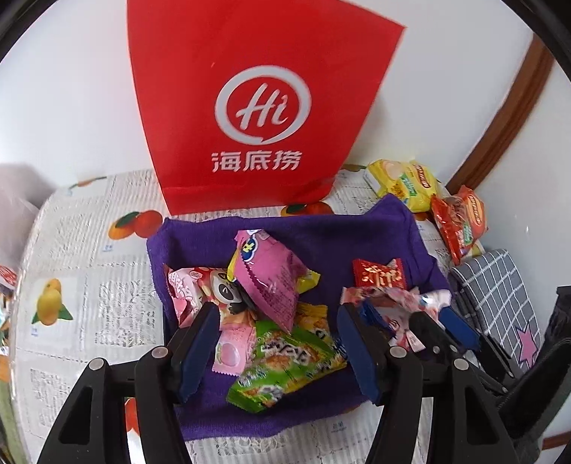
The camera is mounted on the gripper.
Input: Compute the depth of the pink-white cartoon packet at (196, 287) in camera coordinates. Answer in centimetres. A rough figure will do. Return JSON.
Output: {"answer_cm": 17}
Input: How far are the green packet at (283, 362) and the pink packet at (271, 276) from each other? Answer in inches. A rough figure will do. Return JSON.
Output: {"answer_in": 3}
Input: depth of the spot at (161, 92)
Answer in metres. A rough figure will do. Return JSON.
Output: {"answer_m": 0.14}
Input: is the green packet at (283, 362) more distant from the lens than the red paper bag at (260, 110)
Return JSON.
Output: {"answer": false}
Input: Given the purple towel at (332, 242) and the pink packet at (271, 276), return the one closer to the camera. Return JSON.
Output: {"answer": "pink packet"}
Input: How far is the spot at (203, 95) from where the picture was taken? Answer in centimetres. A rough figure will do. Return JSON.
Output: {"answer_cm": 16}
